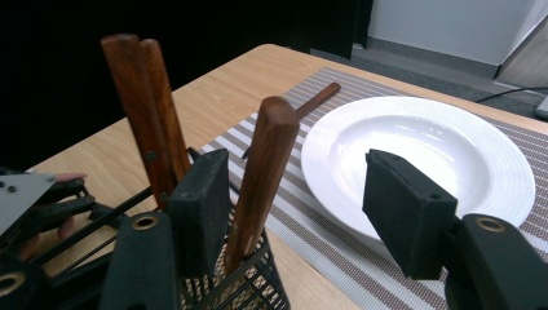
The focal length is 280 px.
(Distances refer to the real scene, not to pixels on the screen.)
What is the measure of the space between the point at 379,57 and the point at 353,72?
1457 mm

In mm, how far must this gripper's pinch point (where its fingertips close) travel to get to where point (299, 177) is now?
219

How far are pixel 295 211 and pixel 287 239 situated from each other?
3.4 cm

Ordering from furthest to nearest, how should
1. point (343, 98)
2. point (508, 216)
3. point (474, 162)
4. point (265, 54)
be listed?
point (265, 54), point (343, 98), point (474, 162), point (508, 216)

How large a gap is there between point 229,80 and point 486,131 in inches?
15.81

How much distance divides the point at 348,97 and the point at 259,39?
1032 mm

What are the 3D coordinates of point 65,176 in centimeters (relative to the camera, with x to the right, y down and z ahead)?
(-21.0, 2.2, 28.2)

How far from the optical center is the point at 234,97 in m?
0.48

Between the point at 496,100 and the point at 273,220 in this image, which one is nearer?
the point at 273,220

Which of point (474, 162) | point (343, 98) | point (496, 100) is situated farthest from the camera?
point (496, 100)

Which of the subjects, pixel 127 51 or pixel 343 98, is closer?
pixel 127 51

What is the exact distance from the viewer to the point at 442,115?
1.073 ft

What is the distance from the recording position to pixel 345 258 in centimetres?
25.3

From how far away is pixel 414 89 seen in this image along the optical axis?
1.400 feet

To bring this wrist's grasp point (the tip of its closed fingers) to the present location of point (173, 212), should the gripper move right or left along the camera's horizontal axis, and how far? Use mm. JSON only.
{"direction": "left", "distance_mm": 33}

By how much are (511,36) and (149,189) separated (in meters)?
1.72

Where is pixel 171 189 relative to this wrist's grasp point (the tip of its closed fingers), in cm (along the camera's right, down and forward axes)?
(-6.9, 1.4, 5.2)

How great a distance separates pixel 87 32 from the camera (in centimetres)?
81.7

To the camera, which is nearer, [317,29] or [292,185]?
[292,185]

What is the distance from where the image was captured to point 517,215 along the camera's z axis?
22.6 cm

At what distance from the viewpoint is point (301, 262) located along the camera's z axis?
257 mm

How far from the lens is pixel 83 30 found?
80.7 cm

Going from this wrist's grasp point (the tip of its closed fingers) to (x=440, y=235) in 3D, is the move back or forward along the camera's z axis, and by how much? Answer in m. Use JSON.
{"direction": "back", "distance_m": 0.042}

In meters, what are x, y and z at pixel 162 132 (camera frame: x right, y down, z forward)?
(-0.061, -0.012, 0.154)

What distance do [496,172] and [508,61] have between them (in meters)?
1.63

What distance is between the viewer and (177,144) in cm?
16.2

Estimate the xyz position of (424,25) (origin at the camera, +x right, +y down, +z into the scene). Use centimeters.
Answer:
(82.9, -71.2, 153.2)
